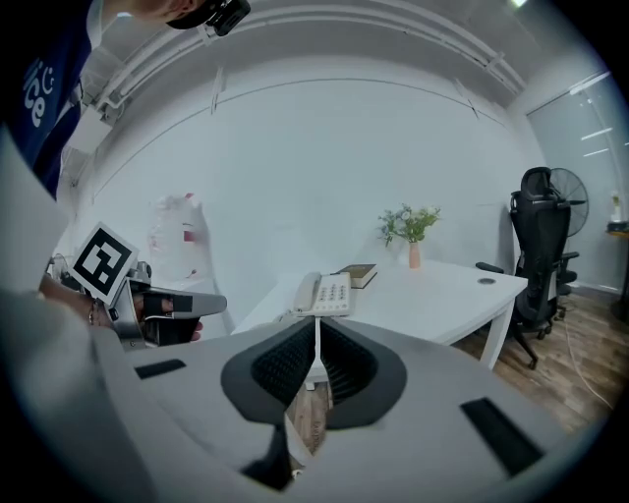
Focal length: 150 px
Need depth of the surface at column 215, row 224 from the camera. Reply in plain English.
81.9 cm or so.
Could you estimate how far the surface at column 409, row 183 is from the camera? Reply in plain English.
Maybe 80.4 cm.
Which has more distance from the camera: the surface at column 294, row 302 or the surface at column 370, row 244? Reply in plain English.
I'd go with the surface at column 370, row 244.
